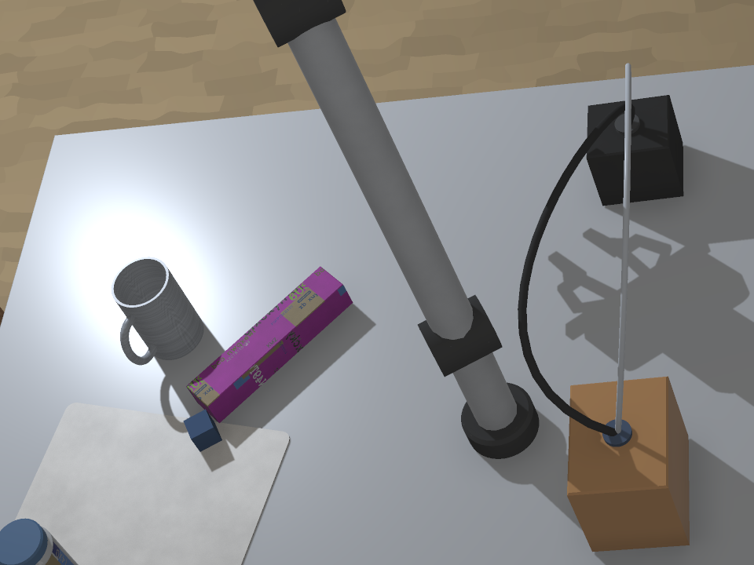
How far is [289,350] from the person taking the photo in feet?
7.295

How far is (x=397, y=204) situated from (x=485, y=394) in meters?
0.293

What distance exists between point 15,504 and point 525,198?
68.2 cm

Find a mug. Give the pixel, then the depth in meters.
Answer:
[155,311], 2.215 meters

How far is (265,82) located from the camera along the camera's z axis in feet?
11.258

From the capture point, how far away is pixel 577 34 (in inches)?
128.96

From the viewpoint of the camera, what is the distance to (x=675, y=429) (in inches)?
76.41

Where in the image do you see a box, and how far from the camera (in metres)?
(269,344), 2.206 metres

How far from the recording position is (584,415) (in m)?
1.883

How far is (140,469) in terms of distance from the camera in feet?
7.237

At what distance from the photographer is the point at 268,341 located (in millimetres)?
2209

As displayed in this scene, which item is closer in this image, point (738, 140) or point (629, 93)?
point (629, 93)

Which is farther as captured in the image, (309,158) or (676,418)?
(309,158)

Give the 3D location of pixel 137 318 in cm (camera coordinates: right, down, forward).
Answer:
(-27.2, 4.1, 222.5)

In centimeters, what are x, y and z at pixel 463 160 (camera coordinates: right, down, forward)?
(10.3, -14.5, 233.2)

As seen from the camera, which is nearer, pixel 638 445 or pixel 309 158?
pixel 638 445

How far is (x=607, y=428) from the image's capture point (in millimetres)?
1895

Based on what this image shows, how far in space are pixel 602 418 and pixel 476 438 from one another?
7.11 inches

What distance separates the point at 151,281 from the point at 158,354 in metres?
0.086
